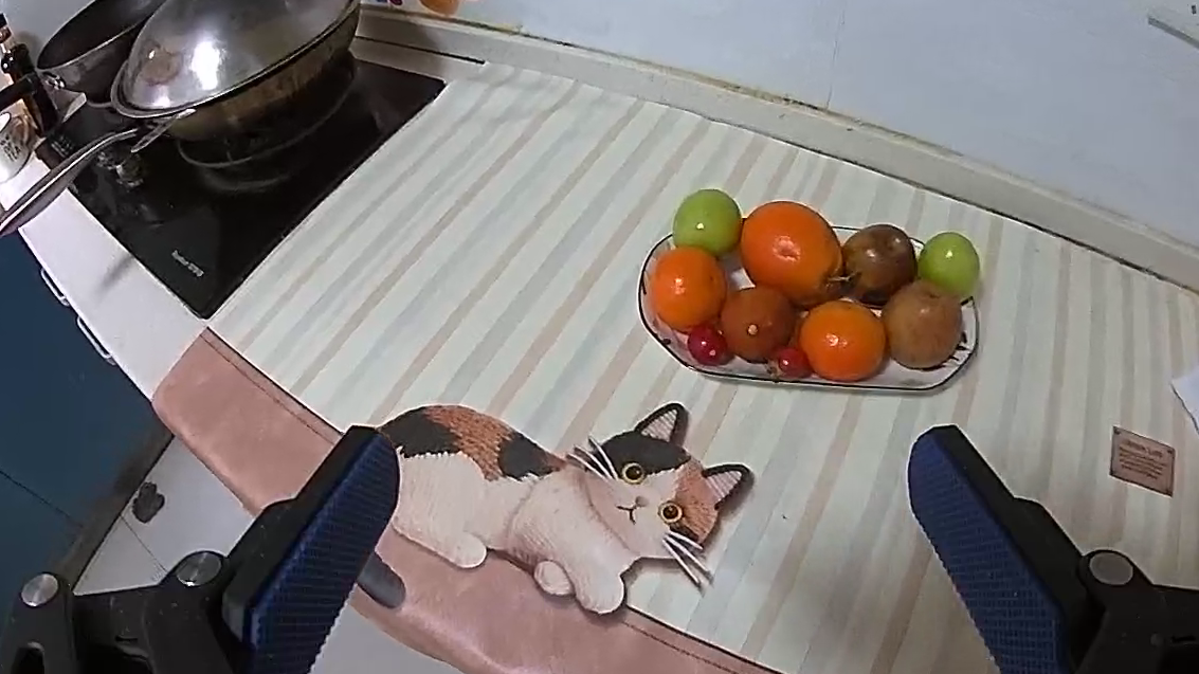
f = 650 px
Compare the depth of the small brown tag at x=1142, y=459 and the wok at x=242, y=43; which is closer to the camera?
the small brown tag
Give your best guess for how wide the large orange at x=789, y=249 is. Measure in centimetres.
about 8.2cm
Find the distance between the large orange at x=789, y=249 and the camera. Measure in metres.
about 0.475m
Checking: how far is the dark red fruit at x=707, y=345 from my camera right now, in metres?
about 0.460m
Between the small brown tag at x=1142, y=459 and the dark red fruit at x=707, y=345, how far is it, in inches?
about 15.5in
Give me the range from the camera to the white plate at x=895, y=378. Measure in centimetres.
about 46.5cm
